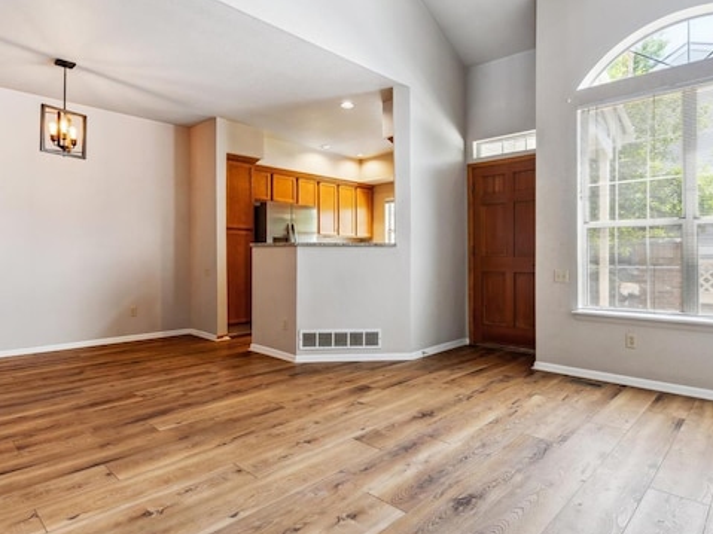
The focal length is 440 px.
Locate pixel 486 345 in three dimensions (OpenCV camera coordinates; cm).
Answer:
(154, 93, 511)

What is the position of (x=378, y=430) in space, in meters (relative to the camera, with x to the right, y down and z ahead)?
(0.14, 1.00, 2.68)

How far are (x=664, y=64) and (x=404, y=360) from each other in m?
3.43

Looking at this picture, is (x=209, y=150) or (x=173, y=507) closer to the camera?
(x=173, y=507)

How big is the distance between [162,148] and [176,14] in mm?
3128

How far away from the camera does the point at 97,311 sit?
5.57 m

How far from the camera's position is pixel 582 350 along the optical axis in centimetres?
371

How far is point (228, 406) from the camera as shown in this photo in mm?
3210

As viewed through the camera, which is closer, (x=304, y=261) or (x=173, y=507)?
(x=173, y=507)

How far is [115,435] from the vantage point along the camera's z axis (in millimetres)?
2776

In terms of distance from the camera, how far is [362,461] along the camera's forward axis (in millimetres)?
2284

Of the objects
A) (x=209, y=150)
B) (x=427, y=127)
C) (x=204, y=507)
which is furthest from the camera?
(x=209, y=150)

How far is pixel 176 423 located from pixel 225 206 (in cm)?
356

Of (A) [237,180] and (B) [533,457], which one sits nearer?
(B) [533,457]

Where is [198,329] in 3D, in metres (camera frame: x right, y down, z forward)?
(-2.12, 0.85, 6.20)

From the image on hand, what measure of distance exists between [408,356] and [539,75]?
9.85ft

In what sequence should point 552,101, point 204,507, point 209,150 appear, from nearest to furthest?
point 204,507 → point 552,101 → point 209,150

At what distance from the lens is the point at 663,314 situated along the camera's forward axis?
3319 mm

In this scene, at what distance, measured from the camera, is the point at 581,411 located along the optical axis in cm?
289

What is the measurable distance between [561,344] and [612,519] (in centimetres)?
232

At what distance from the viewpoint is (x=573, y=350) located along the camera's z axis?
377 centimetres

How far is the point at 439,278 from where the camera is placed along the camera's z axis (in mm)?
4899

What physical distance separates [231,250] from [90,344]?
195 cm
